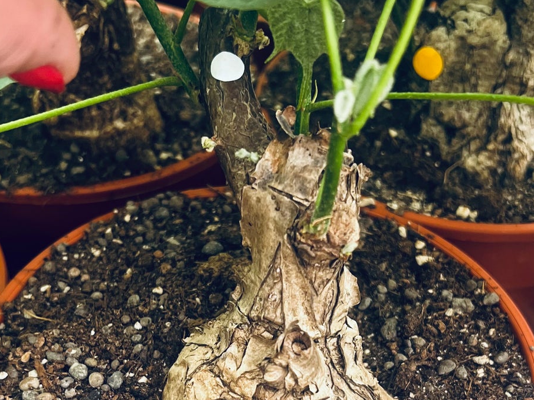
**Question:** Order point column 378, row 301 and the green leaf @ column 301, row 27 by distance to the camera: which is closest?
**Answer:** The green leaf @ column 301, row 27

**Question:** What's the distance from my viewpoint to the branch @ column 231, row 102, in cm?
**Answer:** 27 cm

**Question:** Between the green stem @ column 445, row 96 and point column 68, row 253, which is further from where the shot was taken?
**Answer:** Point column 68, row 253

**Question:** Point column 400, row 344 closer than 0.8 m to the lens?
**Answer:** Yes

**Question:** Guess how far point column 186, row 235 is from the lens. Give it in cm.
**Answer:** 33 cm

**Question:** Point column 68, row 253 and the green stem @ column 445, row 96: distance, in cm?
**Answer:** 13 cm

